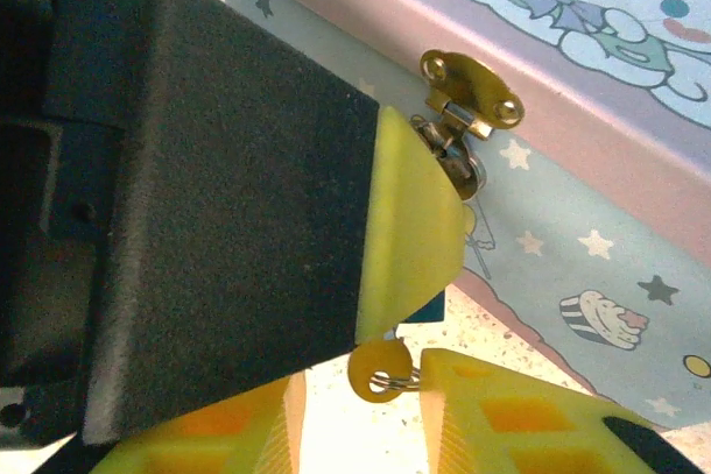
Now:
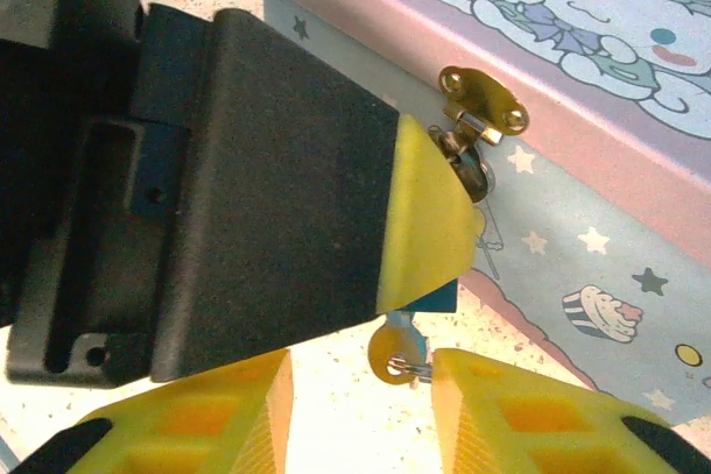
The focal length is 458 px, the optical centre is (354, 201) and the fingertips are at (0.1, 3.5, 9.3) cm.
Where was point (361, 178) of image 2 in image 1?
[335, 185]
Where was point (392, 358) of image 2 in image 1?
[374, 374]
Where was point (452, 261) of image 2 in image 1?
[442, 273]
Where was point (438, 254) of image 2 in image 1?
[426, 268]
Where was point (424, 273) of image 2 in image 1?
[410, 291]
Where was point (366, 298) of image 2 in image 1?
[343, 327]
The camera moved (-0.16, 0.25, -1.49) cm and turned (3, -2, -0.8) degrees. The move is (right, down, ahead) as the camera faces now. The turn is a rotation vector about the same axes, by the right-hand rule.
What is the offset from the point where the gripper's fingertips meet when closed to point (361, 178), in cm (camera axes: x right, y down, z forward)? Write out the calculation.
Match in image 1: (335, 185)
Lens distortion: too large to triangulate
Depth ≈ 7.5 cm
Right of the camera = (x - centre x) × depth / focal length = (361 - 354) × 7.5 / 458 = 0.1 cm
Down from the camera = (y - centre y) × depth / focal length = (178 - 201) × 7.5 / 458 = -0.4 cm
Offset = (right, down, depth) - fingertips = (0.1, -0.4, 7.5) - (0.1, 3.5, 9.3) = (0.0, -3.9, -1.8) cm
Between the fingers? no
